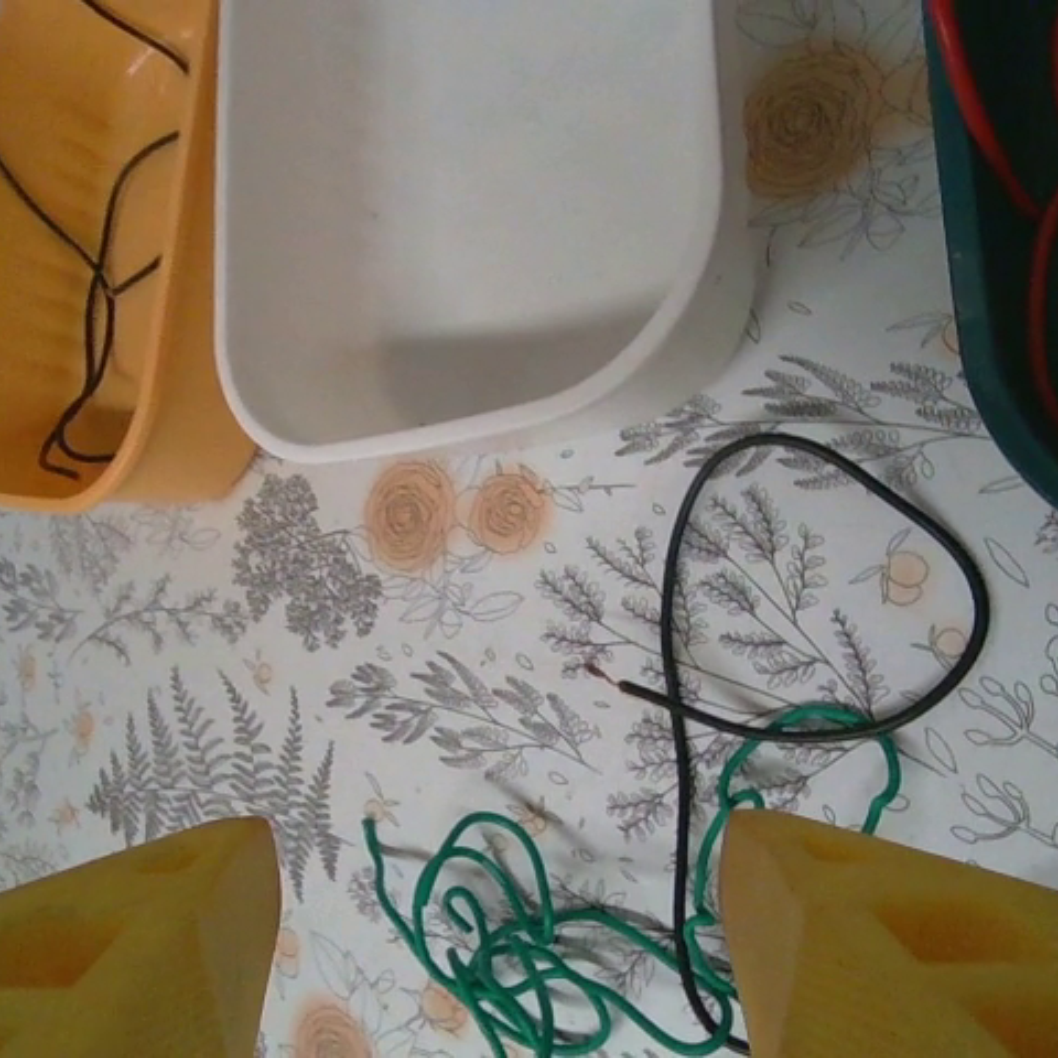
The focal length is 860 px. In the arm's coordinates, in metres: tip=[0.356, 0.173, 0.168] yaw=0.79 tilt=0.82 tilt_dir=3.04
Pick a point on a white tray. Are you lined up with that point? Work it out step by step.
White tray: at (486, 199)
Where the gripper would land, going straight down: (827, 747)
Error right in the picture ≈ -0.096 m
Error up in the picture ≈ 0.181 m
Picture right, in the arm's axes = (cos(yaw), sin(yaw)) = (cos(0.79), sin(0.79)) = (0.704, 0.710)
Picture up, in the arm's axes = (-sin(yaw), cos(yaw)) = (-0.710, 0.704)
Move = error right × picture right + error up × picture up = -0.096 × (0.704, 0.710) + 0.181 × (-0.710, 0.704) = (-0.196, 0.059) m
Goal = tip + move = (0.356, 0.173) + (-0.196, 0.059) = (0.160, 0.232) m
Distance to move = √((-0.196)² + 0.059²) = 0.205 m
Lined up (within 0.02 m)? 0.205 ≥ 0.02, so no
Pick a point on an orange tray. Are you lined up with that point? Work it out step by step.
Orange tray: at (73, 98)
Where the gripper would land, going straight down: (827, 747)
Error right in the picture ≈ -0.308 m
Error up in the picture ≈ 0.293 m
Picture right, in the arm's axes = (cos(yaw), sin(yaw)) = (cos(0.79), sin(0.79)) = (0.704, 0.710)
Picture up, in the arm's axes = (-sin(yaw), cos(yaw)) = (-0.710, 0.704)
Move = error right × picture right + error up × picture up = -0.308 × (0.704, 0.710) + 0.293 × (-0.710, 0.704) = (-0.425, -0.012) m
Goal = tip + move = (0.356, 0.173) + (-0.425, -0.012) = (-0.069, 0.161) m
Distance to move = √((-0.425)² + (-0.012)²) = 0.425 m
Lined up (within 0.02 m)? 0.425 ≥ 0.02, so no
